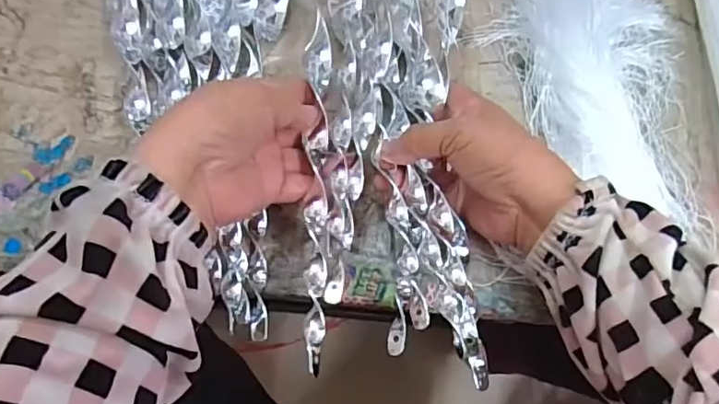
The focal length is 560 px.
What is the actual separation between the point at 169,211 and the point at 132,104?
0.174 meters

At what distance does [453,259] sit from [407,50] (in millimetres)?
169

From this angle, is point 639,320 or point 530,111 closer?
point 639,320

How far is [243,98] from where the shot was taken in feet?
0.994

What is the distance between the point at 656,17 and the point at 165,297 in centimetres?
43.2

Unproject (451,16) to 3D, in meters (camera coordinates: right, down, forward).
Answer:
(0.068, -0.136, 0.417)

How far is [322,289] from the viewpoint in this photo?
1.051ft

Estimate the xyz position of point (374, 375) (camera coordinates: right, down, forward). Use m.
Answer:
(0.029, 0.316, 1.008)

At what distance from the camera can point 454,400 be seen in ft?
3.226

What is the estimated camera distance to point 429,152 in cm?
34.0

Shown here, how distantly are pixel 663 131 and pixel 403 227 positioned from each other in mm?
220

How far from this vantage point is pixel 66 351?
22.6 cm

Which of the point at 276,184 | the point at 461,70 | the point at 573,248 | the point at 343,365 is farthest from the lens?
the point at 343,365

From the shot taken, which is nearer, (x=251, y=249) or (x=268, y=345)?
(x=251, y=249)

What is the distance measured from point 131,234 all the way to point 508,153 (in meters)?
0.198

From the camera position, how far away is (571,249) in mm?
292

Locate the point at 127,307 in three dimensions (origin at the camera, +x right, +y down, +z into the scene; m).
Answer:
(-0.096, 0.044, 0.238)

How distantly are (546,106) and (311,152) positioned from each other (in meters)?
0.181

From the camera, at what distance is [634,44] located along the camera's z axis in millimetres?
442

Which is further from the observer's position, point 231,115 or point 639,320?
point 231,115

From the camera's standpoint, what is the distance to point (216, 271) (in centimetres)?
35.5

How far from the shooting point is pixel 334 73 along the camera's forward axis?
39.7cm

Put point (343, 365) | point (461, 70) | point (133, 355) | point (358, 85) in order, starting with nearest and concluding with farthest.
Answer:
1. point (133, 355)
2. point (358, 85)
3. point (461, 70)
4. point (343, 365)
